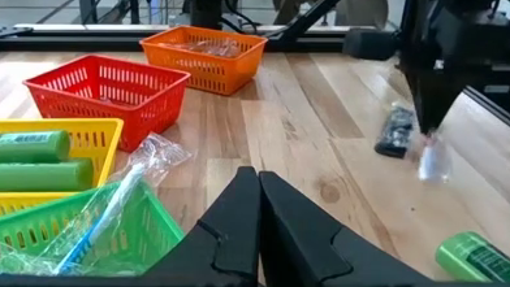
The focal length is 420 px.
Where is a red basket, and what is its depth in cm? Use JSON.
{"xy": [100, 87], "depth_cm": 57.9}
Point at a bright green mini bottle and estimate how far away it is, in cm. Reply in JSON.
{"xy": [13, 177], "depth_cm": 33.0}
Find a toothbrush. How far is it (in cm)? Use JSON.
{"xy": [132, 178], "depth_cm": 28.4}
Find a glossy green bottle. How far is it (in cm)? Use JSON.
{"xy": [11, 147], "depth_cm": 35.5}
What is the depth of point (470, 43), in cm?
37.3
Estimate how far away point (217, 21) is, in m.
0.730
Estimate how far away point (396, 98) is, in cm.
59.0
